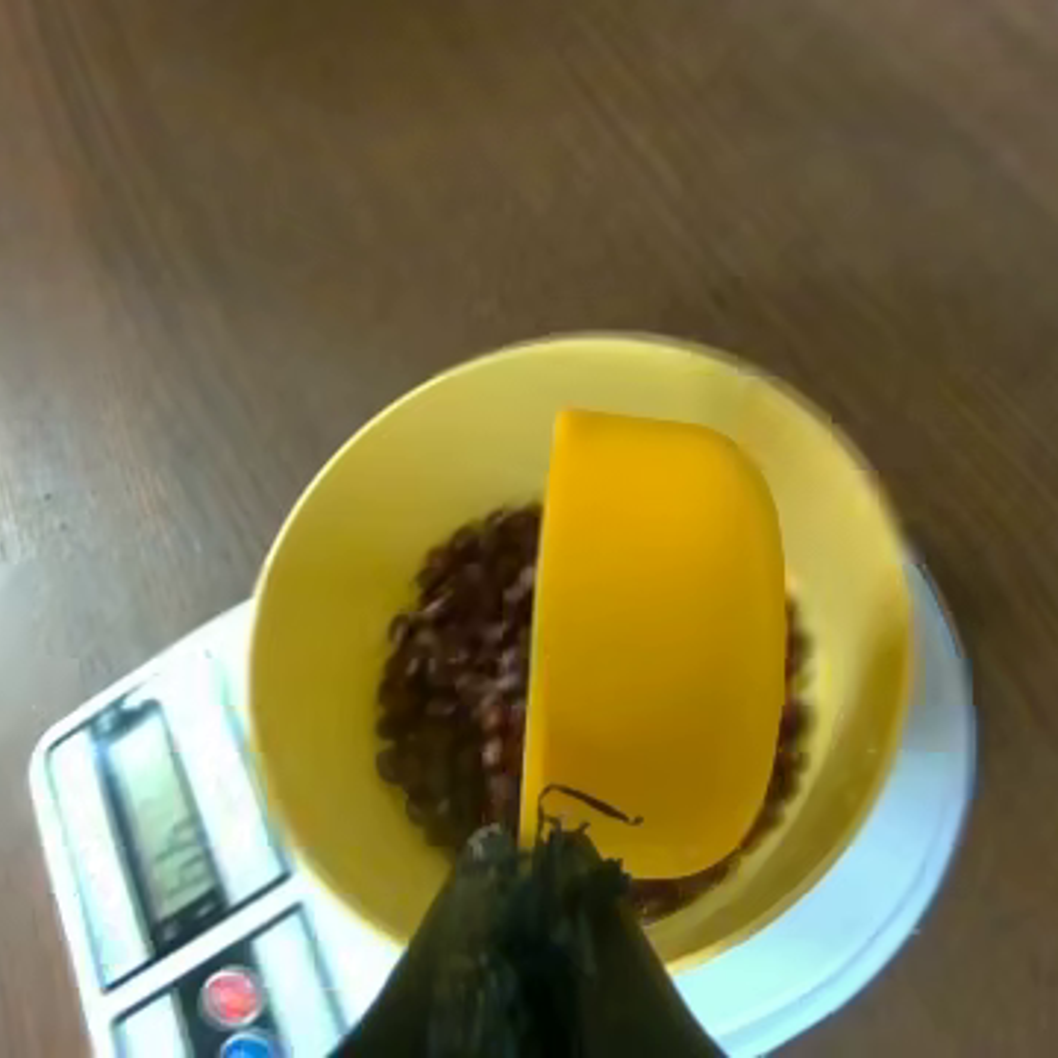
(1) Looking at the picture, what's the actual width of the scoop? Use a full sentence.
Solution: The scoop is approximately 0.034m in width.
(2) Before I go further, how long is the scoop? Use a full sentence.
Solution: The estimate for the length of the scoop is 0.061m.
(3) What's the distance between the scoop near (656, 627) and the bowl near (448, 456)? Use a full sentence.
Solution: The distance separating the scoop near (656, 627) and the bowl near (448, 456) is roughly 0.097m.
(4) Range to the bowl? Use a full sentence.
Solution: The estimated depth of the bowl from the camera is 0.207m.
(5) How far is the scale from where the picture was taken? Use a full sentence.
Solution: The z-distance from the camera to the scale is 0.218m.
